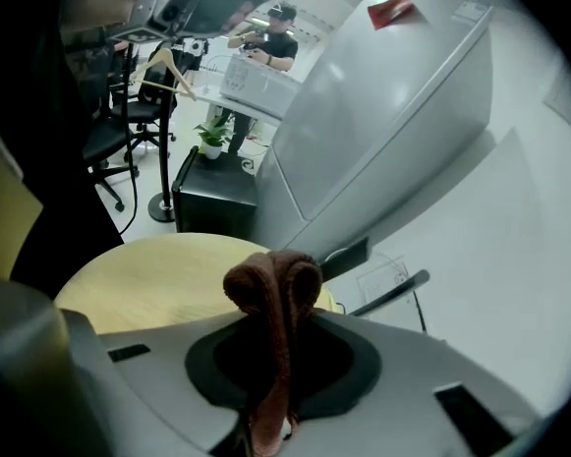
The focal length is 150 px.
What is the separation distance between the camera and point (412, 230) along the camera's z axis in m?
0.42

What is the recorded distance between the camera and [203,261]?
0.747 ft

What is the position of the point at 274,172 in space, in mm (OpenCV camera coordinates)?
(-49, -254, 644)

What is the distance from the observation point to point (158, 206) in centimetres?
90.9

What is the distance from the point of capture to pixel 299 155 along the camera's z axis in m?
0.50

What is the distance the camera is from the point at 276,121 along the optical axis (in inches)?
31.21

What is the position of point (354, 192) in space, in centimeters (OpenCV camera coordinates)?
(21.0, -11.2, 42.3)

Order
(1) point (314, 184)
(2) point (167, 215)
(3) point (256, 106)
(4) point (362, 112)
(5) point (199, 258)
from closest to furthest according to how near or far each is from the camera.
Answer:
(5) point (199, 258), (4) point (362, 112), (1) point (314, 184), (3) point (256, 106), (2) point (167, 215)

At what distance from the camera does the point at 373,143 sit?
277 mm

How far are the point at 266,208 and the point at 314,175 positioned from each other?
0.31 metres

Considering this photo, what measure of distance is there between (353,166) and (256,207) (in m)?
0.50

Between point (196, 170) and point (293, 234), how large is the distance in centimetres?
56.9

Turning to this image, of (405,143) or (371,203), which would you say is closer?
(405,143)

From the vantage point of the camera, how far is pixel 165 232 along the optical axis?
2.855 ft

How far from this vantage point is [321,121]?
40.4 centimetres

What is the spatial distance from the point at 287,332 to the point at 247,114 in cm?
92.2

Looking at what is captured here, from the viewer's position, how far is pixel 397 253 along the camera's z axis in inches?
17.90

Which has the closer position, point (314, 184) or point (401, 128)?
point (401, 128)

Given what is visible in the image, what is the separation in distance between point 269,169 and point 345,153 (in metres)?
0.43

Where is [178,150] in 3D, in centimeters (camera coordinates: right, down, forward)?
(-118.9, -87.0, 132.8)

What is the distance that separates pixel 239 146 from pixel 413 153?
1.61 meters

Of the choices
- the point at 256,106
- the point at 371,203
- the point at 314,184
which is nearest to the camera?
the point at 314,184

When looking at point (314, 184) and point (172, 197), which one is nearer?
point (314, 184)
